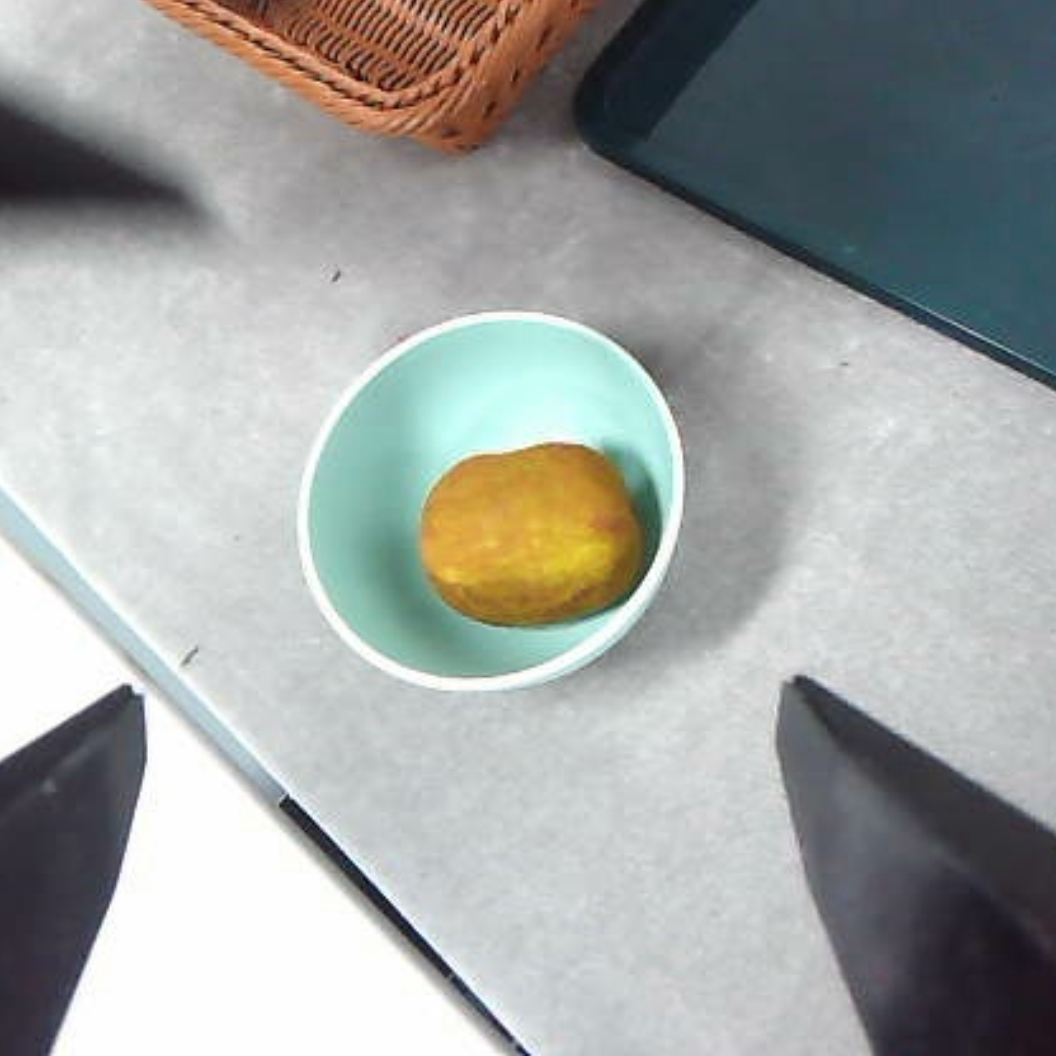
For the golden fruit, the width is 6.7 centimetres.
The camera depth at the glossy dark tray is 39.2 centimetres.
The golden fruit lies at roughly 34.1 centimetres from the camera.
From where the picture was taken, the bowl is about 37.7 centimetres away.
